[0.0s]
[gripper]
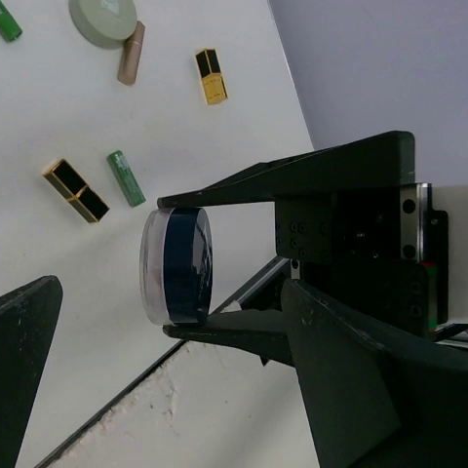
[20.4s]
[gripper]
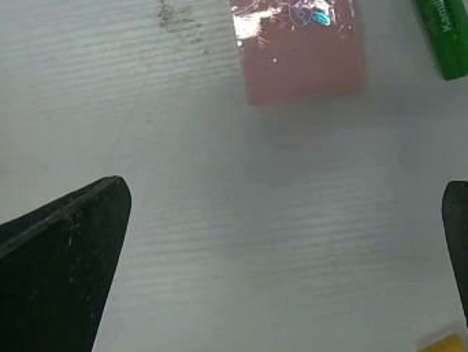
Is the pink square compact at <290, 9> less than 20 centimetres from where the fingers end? Yes.
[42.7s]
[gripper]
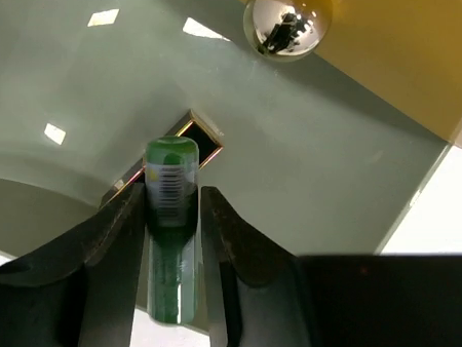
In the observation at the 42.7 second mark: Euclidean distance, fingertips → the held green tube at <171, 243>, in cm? 2.0
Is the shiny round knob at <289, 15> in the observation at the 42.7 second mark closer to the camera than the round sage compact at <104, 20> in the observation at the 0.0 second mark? Yes.
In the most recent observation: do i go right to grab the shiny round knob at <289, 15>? Yes.
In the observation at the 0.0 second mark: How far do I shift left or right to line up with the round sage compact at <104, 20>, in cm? left: 8.8
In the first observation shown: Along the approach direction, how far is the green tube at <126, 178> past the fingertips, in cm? 25.8
